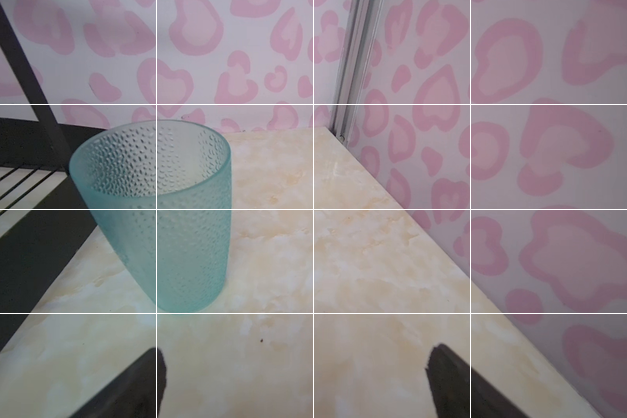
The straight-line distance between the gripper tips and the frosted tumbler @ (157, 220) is 8.5 cm.
